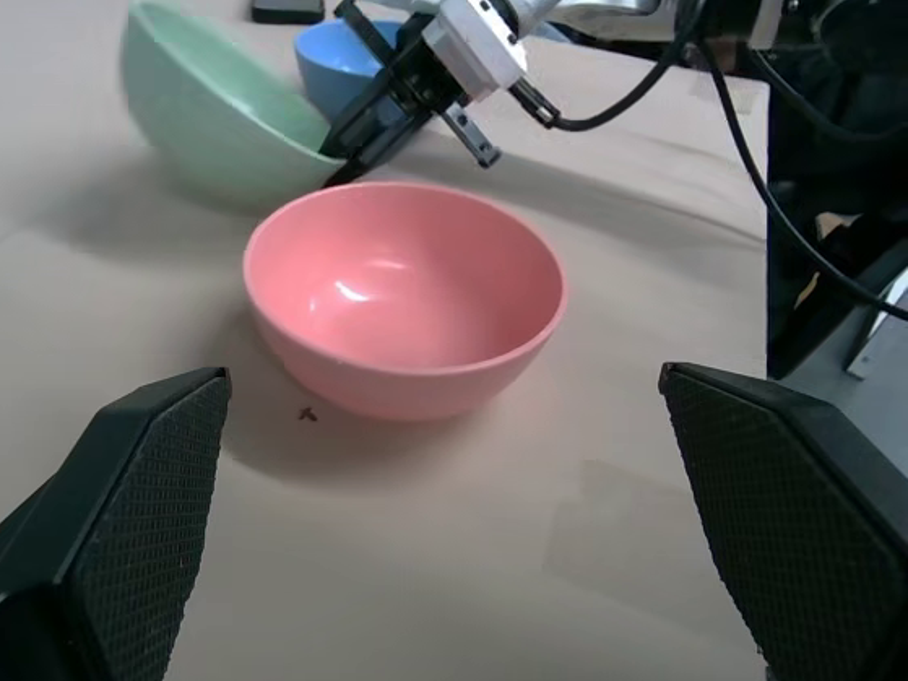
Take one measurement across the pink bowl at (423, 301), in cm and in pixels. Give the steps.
Real size ≈ 11.9 cm
Endpoints: (252, 301), (564, 301)
Size in the image = 564 - 252 = 312 px
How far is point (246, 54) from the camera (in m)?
0.383
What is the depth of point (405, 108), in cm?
35.6
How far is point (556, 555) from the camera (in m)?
0.224
